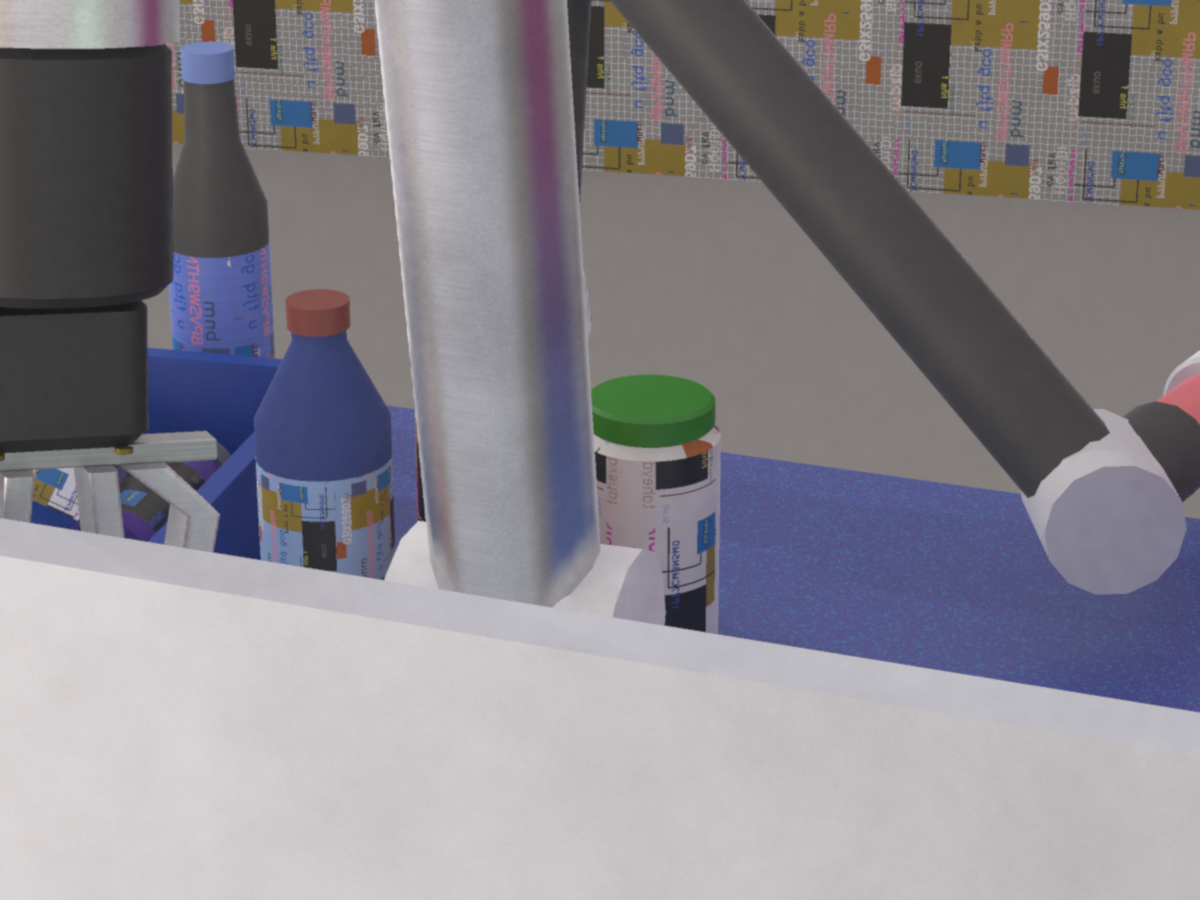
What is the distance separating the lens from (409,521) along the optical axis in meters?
1.580

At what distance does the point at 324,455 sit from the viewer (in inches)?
52.27

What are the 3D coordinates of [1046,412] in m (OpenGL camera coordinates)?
(0.219, 0.018, -1.397)

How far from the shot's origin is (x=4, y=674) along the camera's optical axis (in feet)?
2.353

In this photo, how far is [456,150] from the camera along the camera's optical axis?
1028mm

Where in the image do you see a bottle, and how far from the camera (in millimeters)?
[218, 220], 1636 millimeters

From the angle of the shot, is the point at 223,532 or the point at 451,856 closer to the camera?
the point at 451,856

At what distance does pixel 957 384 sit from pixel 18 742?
76.8 cm

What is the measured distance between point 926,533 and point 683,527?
0.228 m

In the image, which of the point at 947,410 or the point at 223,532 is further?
the point at 947,410

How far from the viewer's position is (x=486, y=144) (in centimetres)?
102.7

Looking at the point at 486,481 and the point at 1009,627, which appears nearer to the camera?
the point at 486,481

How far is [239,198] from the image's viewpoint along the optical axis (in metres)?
1.640

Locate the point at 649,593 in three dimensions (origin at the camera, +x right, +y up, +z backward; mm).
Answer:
(20, -59, -1180)

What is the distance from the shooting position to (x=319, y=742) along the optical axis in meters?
0.689

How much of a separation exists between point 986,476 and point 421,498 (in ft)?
7.564

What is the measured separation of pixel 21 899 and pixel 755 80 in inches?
31.11

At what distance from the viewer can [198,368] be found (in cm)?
160.4
